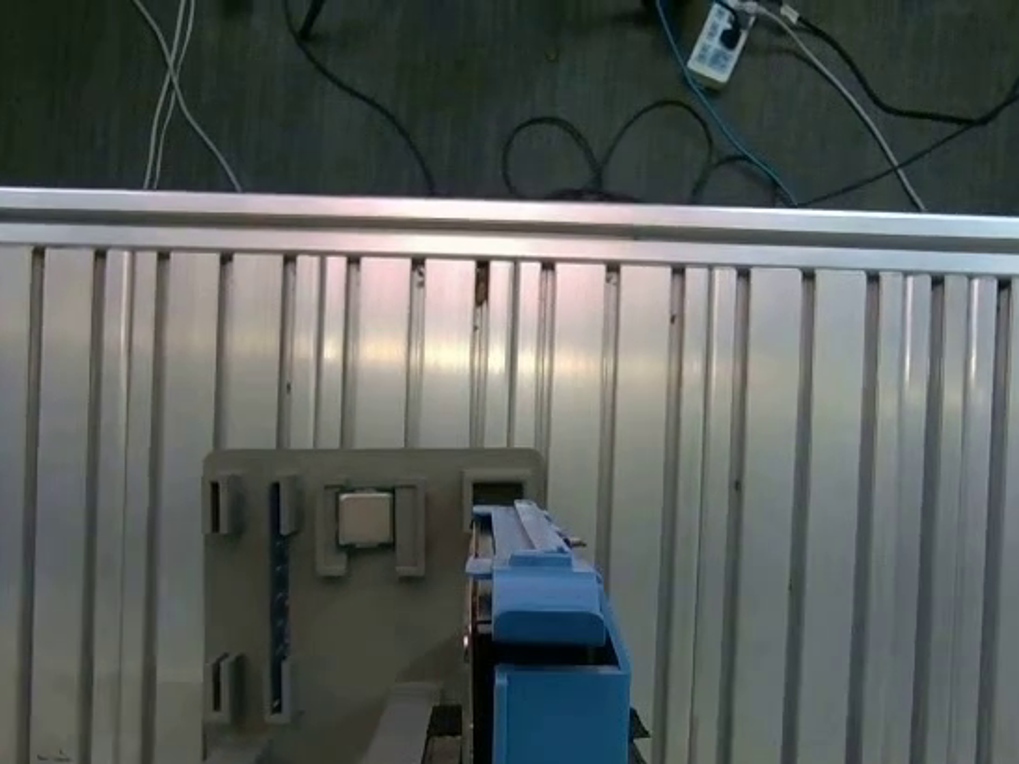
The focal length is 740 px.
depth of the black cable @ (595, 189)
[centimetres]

129.9

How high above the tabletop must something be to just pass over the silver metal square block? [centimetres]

2.1

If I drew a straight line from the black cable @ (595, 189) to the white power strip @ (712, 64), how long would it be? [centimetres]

29.3

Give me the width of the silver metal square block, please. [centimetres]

3.1

